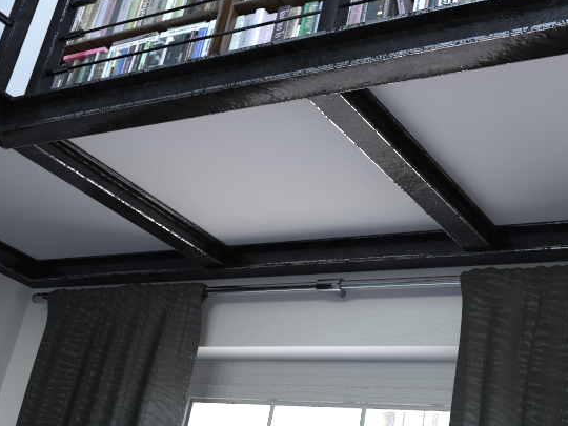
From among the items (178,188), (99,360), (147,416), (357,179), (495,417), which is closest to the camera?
(495,417)

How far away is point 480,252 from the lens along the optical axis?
239 cm

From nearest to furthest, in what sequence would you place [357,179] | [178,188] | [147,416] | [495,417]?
[495,417]
[357,179]
[178,188]
[147,416]

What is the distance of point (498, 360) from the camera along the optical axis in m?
2.19

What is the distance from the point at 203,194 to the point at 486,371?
2.95 feet

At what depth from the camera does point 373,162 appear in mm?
2057

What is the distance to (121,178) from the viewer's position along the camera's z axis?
2559mm

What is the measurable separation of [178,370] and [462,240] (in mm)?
961

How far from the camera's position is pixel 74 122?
2.14m

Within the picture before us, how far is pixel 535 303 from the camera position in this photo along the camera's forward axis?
2232mm

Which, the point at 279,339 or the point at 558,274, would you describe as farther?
the point at 279,339

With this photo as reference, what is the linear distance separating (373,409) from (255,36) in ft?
4.00

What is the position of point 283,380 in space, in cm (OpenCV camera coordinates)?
(0, 50, 283)

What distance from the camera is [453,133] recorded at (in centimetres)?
200

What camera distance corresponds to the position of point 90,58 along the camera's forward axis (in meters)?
3.46

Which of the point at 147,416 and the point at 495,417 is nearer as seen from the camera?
the point at 495,417

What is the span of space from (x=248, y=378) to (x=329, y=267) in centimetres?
48

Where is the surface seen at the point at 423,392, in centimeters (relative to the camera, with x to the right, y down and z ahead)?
(38, 49, 253)

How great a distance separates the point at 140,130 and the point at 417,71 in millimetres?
856

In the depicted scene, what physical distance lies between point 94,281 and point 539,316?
1640 mm

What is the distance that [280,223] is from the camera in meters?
2.66

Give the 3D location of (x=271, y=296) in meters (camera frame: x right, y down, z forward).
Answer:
(-0.04, 0.25, 2.83)

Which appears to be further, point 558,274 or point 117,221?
point 117,221
